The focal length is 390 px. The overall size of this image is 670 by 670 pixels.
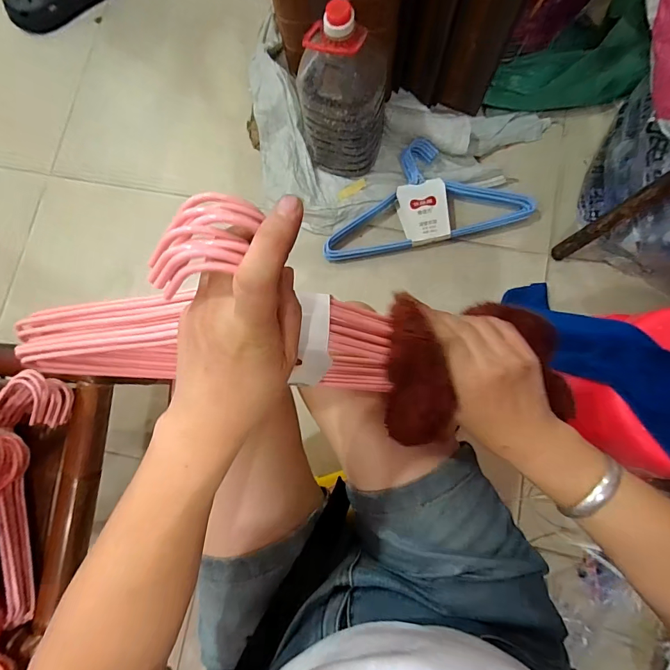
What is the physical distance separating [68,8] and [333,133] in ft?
2.928

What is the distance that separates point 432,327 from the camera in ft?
1.024

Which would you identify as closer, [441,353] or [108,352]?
[441,353]

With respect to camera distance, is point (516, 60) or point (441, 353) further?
point (516, 60)

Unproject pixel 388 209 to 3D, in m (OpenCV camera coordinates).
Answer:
(0.120, -0.283, 0.877)

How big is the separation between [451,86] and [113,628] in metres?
1.037

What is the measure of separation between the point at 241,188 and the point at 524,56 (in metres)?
0.675

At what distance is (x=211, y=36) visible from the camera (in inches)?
39.64

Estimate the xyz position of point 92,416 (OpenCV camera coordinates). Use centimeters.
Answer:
(-33.0, 11.0, 53.0)

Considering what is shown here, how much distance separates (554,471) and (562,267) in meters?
0.667

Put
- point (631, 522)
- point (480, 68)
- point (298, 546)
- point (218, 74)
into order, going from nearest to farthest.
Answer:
point (631, 522) → point (298, 546) → point (480, 68) → point (218, 74)

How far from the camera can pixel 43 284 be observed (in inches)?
35.87

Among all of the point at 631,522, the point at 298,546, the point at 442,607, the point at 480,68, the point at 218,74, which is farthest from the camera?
the point at 218,74

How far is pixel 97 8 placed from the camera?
1046 millimetres

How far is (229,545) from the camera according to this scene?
1.265 feet

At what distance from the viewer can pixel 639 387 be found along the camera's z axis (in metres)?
0.571

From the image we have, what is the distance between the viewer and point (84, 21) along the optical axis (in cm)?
104.5

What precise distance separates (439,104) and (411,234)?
0.363 m

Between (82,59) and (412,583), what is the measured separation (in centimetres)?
140.0

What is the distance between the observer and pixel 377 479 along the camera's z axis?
1.280ft

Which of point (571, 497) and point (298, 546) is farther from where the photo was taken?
point (298, 546)

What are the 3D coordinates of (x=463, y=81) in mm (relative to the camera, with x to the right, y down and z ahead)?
(278, -550, 843)

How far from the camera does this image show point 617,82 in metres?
0.865
